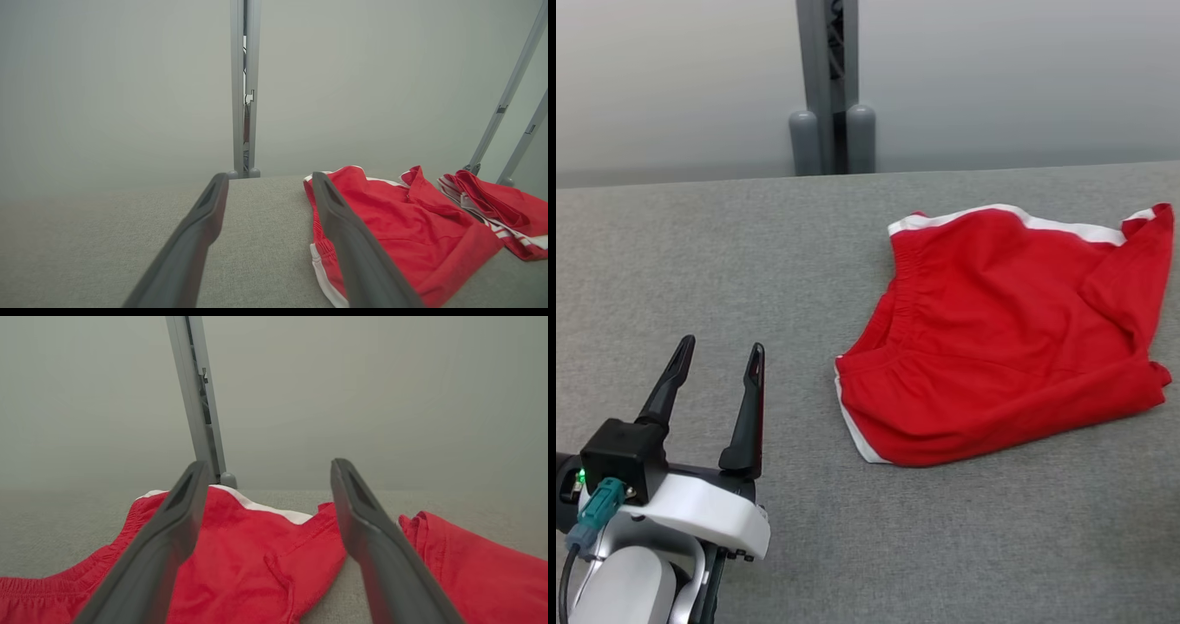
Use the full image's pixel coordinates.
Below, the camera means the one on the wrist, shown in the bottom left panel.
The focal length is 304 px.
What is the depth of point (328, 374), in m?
0.59
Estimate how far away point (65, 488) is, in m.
0.84
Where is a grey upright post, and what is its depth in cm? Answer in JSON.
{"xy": [187, 351], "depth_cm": 63.3}
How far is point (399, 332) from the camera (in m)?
0.54
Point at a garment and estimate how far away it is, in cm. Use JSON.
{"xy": [217, 572], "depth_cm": 25.5}
